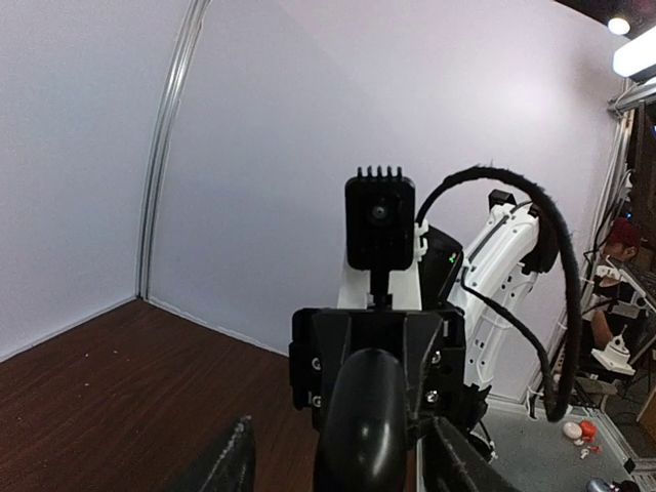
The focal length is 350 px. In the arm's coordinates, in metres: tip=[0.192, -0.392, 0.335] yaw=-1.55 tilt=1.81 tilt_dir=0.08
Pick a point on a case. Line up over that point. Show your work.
Case: at (371, 415)
Going straight down, the gripper lands at: (340, 435)
Error right in the image: about 0.004 m
Error up in the image: about -0.009 m (measured in the arm's xy plane; from this camera angle, the point appears above the landing spot)
Image right, in the arm's axes = (cos(yaw), sin(yaw)) = (cos(-1.55), sin(-1.55)) = (0.021, -1.000)
Image up, in the arm's axes = (-sin(yaw), cos(yaw)) = (1.000, 0.021)
Move = error right * image right + error up * image up = 0.004 * (0.021, -1.000) + (-0.009) * (1.000, 0.021) = (-0.009, -0.004) m
Target = tip + move = (0.192, -0.392) + (-0.009, -0.004) = (0.183, -0.396) m
Length of the move = sqrt((-0.009)^2 + (-0.004)^2) = 0.010 m
Already lined up (within 0.02 m)? 0.010 < 0.02, so yes
